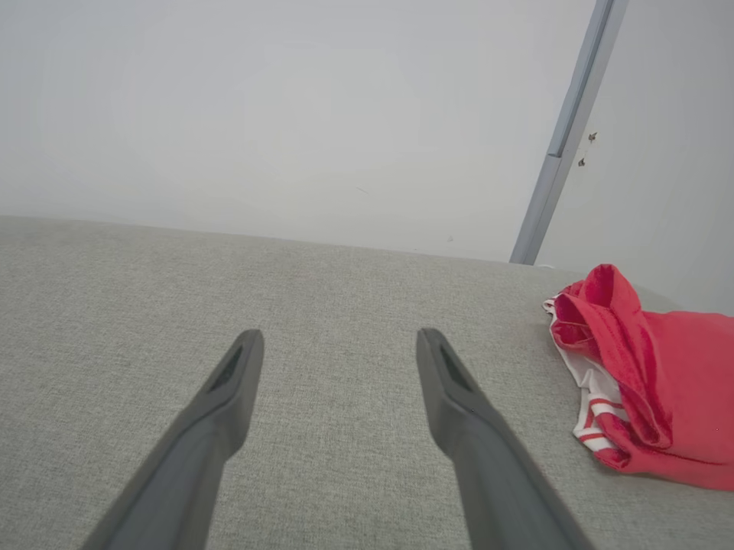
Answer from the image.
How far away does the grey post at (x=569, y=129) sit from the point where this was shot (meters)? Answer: Roughly 0.576 meters.
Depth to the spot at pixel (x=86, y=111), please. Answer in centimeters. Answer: It's roughly 51.2 centimeters from the lens.
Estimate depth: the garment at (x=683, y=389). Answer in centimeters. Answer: 24.2 centimeters, roughly.
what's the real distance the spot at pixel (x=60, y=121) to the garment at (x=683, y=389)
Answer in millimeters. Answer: It comes to 772 millimeters.
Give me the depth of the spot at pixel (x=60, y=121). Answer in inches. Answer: Somewhere near 20.4 inches.
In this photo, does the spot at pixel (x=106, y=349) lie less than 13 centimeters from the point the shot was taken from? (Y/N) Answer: N
